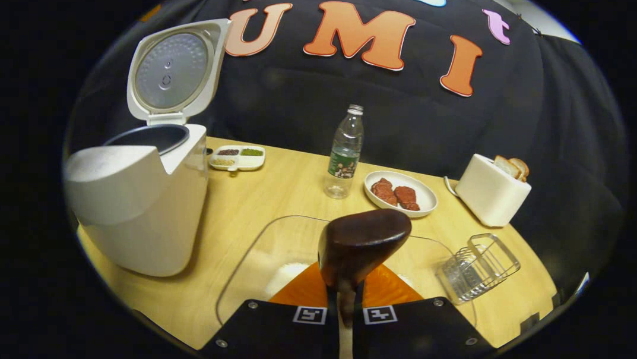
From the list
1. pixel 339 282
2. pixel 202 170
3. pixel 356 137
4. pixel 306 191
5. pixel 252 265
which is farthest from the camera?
pixel 306 191

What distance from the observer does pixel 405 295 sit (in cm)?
7.7

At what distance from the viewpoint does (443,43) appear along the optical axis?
432 mm

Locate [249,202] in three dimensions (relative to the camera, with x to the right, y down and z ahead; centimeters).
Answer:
(-14.9, 5.7, 39.1)

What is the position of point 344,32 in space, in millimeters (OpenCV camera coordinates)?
(66, -578, 481)

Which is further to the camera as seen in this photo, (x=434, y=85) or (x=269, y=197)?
(x=434, y=85)

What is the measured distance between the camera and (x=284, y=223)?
347mm

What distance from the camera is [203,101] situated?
305 mm

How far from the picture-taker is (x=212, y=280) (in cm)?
20.8

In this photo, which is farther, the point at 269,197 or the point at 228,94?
the point at 228,94

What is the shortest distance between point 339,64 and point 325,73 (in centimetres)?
6.2

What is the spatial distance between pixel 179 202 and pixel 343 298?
0.719 feet

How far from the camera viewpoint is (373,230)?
6.9 centimetres

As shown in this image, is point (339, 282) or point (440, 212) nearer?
point (339, 282)

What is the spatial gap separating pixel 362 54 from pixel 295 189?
0.563m

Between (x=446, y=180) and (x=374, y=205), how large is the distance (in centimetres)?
39.1

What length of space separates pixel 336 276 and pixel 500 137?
1.018 meters

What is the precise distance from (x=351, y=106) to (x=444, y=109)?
0.498m

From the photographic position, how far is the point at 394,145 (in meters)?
0.712

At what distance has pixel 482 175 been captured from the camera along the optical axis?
16.12 inches

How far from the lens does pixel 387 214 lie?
75mm

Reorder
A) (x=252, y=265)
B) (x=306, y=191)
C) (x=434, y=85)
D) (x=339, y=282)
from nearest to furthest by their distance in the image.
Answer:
(x=339, y=282)
(x=252, y=265)
(x=306, y=191)
(x=434, y=85)

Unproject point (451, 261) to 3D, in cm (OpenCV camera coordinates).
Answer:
(19.8, 14.9, 21.8)
